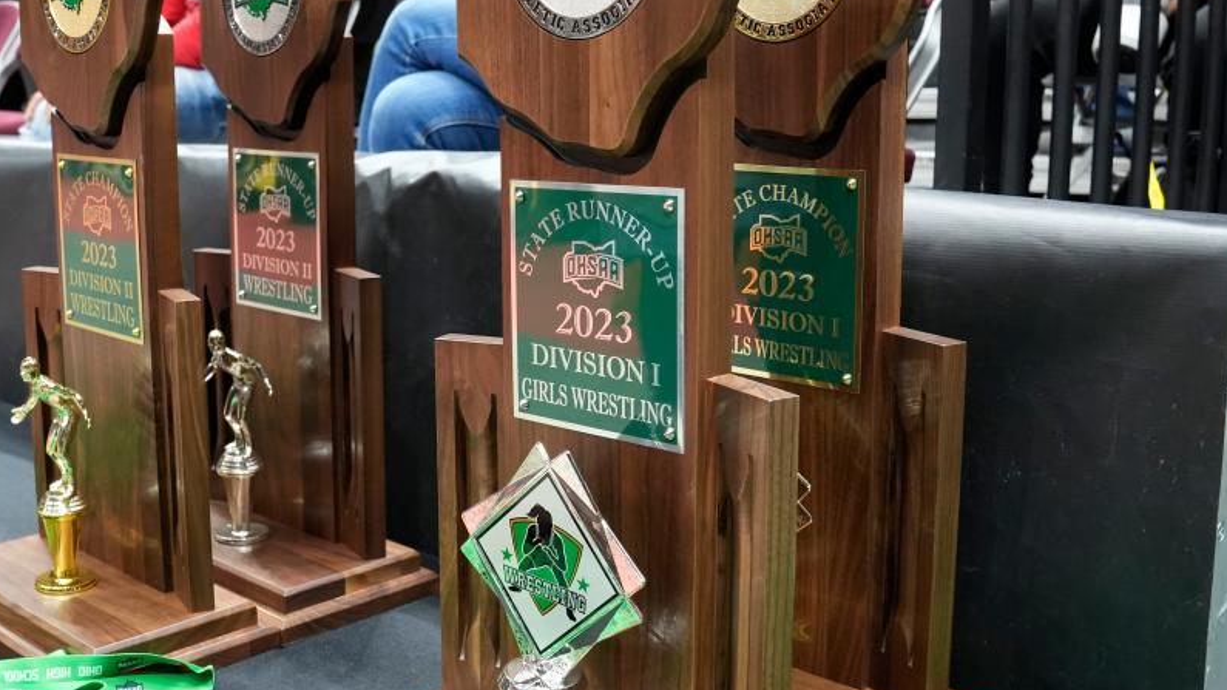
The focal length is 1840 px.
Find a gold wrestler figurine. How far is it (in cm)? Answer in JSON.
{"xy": [65, 483], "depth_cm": 136.6}
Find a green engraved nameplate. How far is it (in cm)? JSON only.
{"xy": [599, 311], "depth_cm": 101.6}
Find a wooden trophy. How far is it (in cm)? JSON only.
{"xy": [846, 283], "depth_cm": 109.4}
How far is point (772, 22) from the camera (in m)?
1.09
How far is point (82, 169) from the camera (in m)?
1.37
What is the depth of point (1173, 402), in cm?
107.9
